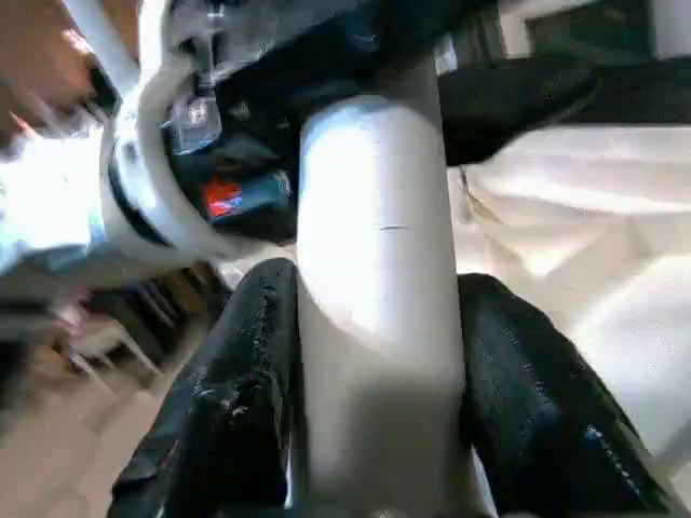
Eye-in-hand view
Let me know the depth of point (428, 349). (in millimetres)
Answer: 80
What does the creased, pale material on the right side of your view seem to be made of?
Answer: Cloth or fabric
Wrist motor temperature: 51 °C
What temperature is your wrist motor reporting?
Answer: 51 °C
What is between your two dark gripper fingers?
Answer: A white cylinder
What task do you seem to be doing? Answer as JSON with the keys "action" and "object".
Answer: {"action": "gripping or handling", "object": "white cylindrical tube"}
